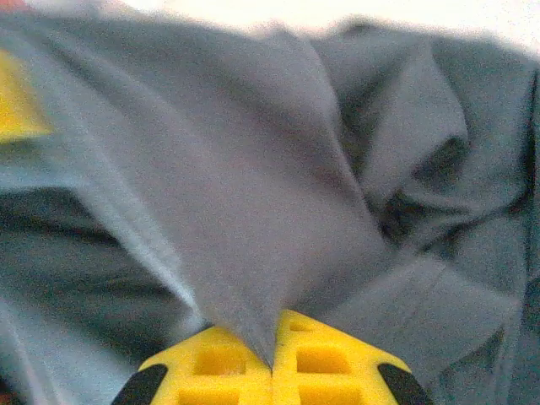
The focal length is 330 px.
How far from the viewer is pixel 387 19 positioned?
0.265 meters

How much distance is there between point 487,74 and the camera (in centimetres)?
18.6

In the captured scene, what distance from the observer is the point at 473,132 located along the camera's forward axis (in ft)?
0.581

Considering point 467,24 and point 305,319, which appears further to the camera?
point 467,24

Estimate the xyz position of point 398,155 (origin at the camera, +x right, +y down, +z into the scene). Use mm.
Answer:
(67, -24, 168)

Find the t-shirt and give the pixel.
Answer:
(253, 253)

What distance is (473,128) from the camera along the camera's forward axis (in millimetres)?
178

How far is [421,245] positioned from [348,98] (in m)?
0.087

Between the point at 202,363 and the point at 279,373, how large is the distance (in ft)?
0.059

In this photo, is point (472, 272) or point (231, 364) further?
point (472, 272)

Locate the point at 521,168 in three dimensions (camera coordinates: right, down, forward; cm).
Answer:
(13.1, -1.8, 16.8)

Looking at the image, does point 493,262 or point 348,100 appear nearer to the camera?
point 493,262

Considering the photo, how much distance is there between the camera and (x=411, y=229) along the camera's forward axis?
173 mm

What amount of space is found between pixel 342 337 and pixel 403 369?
15mm

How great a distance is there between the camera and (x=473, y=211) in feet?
0.539

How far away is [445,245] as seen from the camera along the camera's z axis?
16.9 centimetres

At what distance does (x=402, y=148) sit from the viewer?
168 millimetres

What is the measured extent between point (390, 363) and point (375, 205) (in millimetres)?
114
